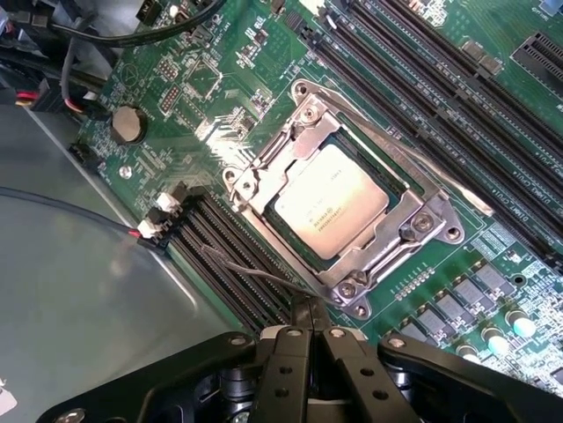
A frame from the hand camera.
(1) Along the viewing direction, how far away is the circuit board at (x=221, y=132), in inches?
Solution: It's roughly 7.1 inches from the lens.
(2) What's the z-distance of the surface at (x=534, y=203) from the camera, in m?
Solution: Maybe 0.136 metres.
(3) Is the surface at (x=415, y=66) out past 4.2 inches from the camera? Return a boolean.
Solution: True
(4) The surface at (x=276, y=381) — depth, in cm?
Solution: Close to 8.2 centimetres.
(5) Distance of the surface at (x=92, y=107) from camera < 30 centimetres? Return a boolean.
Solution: True
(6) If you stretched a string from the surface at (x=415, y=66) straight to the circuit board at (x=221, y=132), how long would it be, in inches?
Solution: Just about 3.8 inches.
